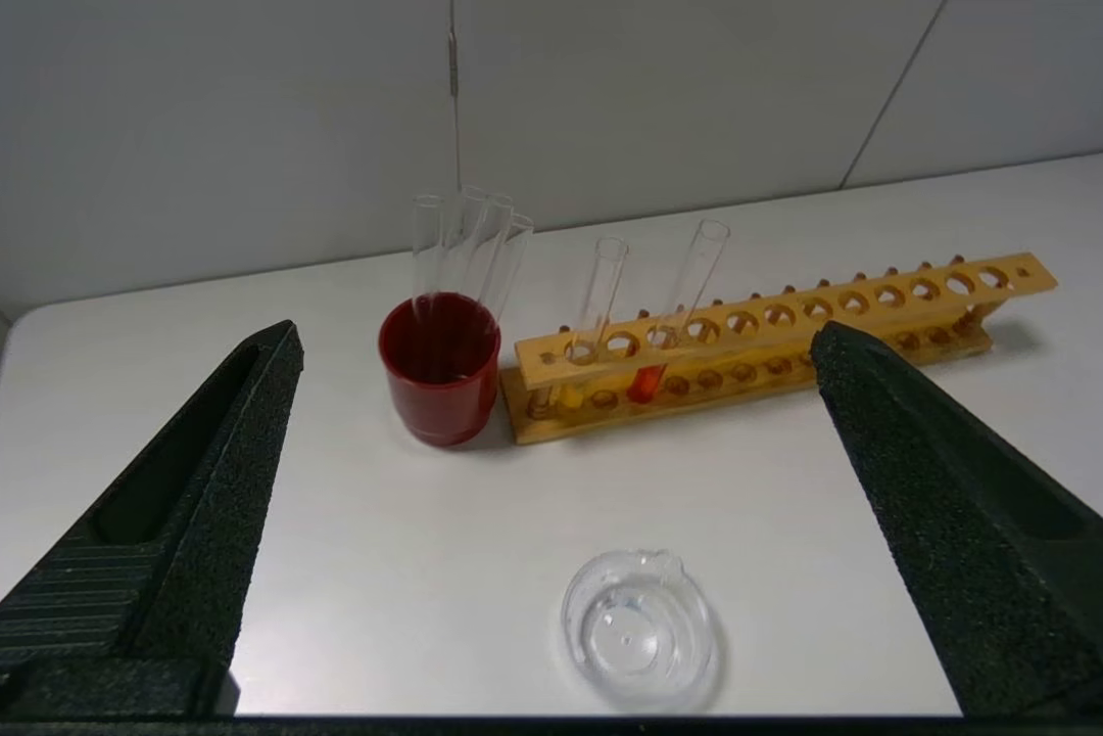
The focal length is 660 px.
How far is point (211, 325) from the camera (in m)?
0.582
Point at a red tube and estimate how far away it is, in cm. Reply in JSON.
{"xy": [649, 380], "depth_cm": 49.3}
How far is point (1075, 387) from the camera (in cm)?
54.1
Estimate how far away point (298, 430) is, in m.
0.519
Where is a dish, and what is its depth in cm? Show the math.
Position in the image: (642, 639)
Edges: (562, 631), (717, 631)
Span in pixels = 717 − 562 = 155 px
Actual span ≈ 10.1 cm
Depth = focal length × actual span ÷ span in pixels = 660 × 10.1 ÷ 155 = 43.0 cm
